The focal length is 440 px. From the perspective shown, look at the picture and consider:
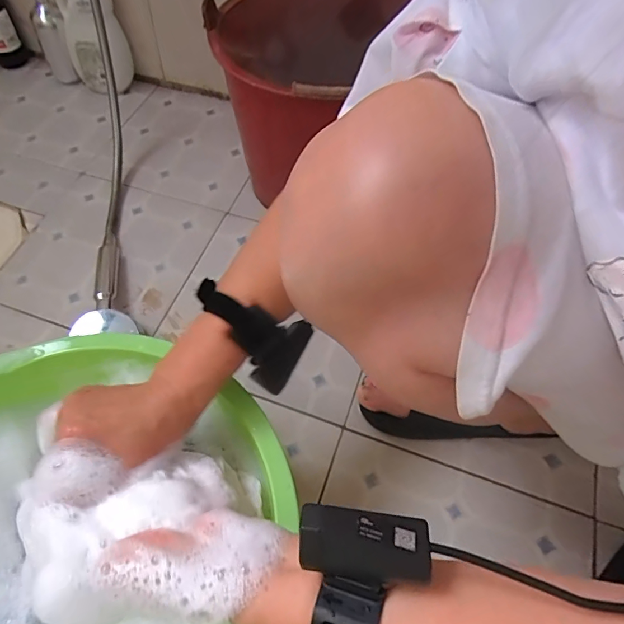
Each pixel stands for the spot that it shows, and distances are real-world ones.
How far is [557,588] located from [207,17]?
28.34 inches

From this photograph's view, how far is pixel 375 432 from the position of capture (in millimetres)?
571

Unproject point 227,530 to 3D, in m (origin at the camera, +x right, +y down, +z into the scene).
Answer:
(-0.056, 0.145, 0.277)

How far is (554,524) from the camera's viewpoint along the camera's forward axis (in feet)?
1.74

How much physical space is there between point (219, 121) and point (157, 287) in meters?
0.42

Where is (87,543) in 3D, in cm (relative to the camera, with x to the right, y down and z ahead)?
(-14.8, 15.3, 26.7)

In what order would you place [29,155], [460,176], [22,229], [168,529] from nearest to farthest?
[460,176], [168,529], [22,229], [29,155]

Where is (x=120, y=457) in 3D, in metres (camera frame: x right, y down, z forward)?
(-0.138, 0.105, 0.299)

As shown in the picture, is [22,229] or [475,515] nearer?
[475,515]

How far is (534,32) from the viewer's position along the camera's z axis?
8.16 inches

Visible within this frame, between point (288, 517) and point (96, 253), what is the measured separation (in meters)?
0.54

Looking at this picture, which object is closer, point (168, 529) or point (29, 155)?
point (168, 529)

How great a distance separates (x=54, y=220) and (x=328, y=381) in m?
0.55

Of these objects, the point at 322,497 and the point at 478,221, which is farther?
the point at 322,497

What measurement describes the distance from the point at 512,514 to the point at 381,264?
467 millimetres

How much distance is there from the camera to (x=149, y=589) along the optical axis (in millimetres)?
246

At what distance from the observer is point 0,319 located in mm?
626

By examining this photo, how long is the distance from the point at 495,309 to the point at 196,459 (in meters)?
0.25

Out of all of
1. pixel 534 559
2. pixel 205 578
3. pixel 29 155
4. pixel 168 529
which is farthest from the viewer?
pixel 29 155

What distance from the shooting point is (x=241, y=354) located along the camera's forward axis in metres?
0.36

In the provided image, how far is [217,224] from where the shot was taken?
763 mm

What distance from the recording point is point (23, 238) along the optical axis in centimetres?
72.9

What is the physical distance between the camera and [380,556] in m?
0.23
